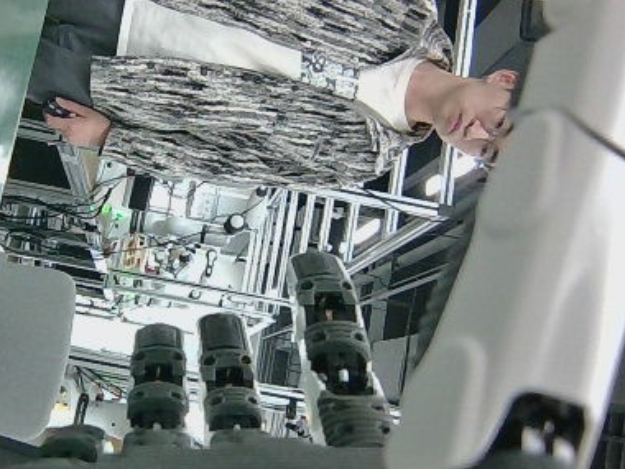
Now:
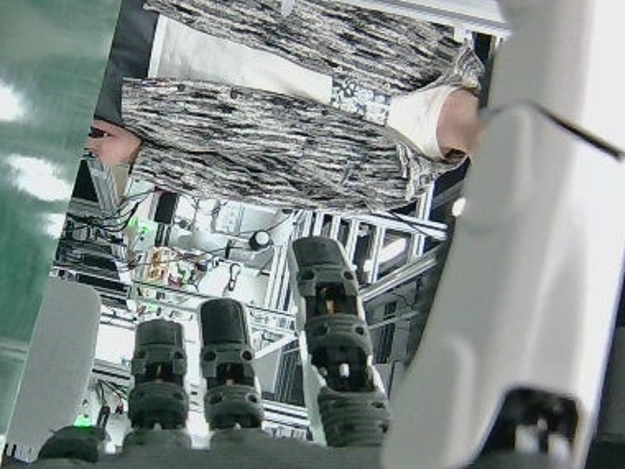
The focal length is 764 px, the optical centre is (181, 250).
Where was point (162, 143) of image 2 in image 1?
[131, 123]
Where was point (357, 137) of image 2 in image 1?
[327, 112]
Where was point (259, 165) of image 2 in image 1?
[229, 143]
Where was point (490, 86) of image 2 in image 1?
moved
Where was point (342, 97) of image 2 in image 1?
[312, 72]
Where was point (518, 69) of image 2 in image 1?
moved
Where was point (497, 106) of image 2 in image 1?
moved
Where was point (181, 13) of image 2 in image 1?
out of view
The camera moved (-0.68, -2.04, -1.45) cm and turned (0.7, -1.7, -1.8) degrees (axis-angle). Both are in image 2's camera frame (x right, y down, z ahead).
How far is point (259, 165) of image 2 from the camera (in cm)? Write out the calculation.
Match in image 1: (229, 143)
Lens distortion: small
Corrected for the turn = (229, 143) rotated by (-0.7, 1.7, 1.8) degrees = (255, 154)
Parallax in y = 154 − 165 = -11 px
Pixels from centre = 154 − 250 = -96 px
Depth = (focal length × move down − pixels from centre × move ahead) ÷ parallax = (764 × (-2.04) − (-96) × (-1.45)) ÷ (-11) = (-1558.56 − 139.2) ÷ (-11) = -1697.76 ÷ (-11) = 154.3 cm
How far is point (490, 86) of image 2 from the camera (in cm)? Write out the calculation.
Match in image 1: it moved, so can't triangulate
Depth by eye ≈ 8.1 cm
